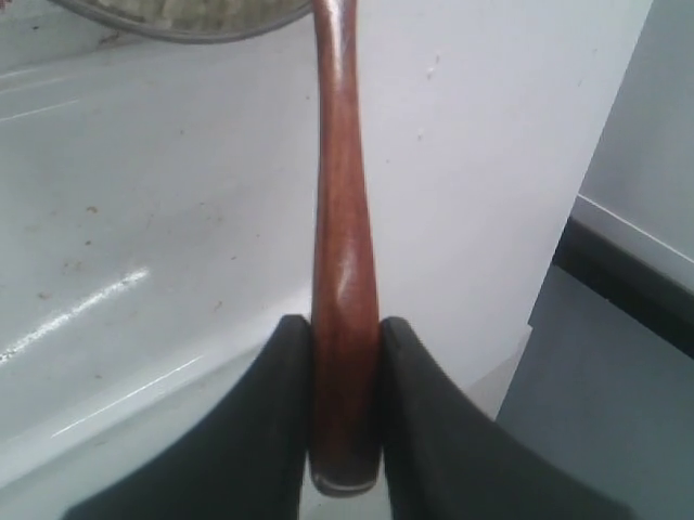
The vector from the spot at pixel x=425, y=91 to the wooden spoon seen at x=342, y=216 has a length of 22.8 cm.
From where the picture was taken, the wooden spoon seen at x=342, y=216 is about 10.9 cm away.
The estimated depth of the spot at pixel x=117, y=80 from the camera is 20.2 cm.
From the viewpoint of this photo, the spot at pixel x=653, y=388 is 86.3 cm away.
The depth of the spot at pixel x=425, y=91 is 31.7 cm.
